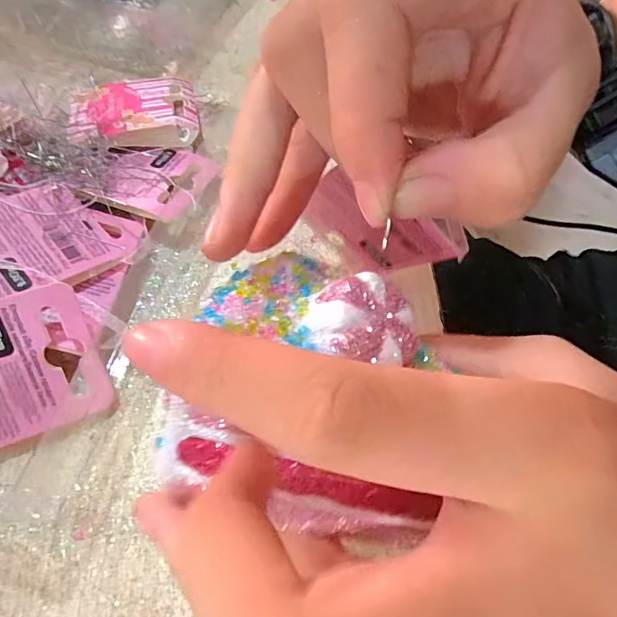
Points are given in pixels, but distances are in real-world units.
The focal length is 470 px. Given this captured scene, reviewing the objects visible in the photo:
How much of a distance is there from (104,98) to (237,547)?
21.9 centimetres

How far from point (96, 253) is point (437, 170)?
12.6cm

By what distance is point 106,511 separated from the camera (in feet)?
0.48

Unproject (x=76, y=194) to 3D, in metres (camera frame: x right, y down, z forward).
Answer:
(-0.092, -0.045, 0.184)

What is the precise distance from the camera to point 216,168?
0.21 m

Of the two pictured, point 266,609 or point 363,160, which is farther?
point 363,160

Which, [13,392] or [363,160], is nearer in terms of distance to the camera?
[363,160]

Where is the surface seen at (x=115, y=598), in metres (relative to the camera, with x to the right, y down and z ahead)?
(-0.056, 0.084, 0.135)

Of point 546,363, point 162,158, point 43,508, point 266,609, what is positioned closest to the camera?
point 266,609

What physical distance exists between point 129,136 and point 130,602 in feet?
0.58

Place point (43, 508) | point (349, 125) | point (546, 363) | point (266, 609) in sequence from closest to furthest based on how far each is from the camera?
point (266, 609) → point (349, 125) → point (546, 363) → point (43, 508)

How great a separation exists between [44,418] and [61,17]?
0.730 feet

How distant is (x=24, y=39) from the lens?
254mm

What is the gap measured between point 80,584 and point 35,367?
6.6cm

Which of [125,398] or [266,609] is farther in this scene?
[125,398]

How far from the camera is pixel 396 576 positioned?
6.9 centimetres

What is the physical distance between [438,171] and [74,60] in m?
0.23

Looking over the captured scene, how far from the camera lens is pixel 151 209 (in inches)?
7.43

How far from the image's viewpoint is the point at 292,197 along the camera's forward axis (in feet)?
0.46

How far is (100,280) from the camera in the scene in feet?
0.56

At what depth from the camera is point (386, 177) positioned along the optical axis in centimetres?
10.2

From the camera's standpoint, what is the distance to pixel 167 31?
0.26 meters

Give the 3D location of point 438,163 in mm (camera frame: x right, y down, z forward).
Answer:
(29, -32, 104)
